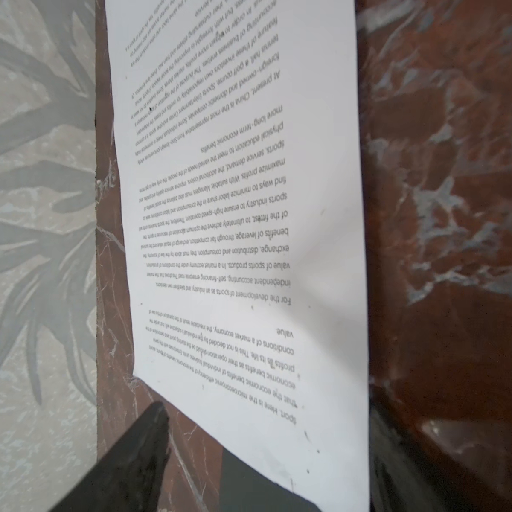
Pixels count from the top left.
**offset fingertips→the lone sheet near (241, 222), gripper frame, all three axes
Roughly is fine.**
Left 9 mm, up 42 mm, forward 60 mm

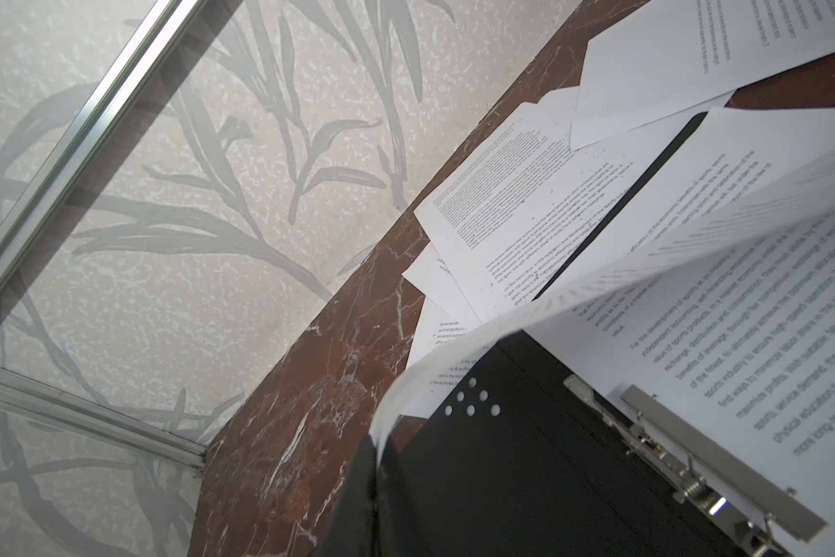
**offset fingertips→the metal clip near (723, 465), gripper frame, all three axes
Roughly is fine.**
Right 158 mm, down 51 mm, forward 29 mm

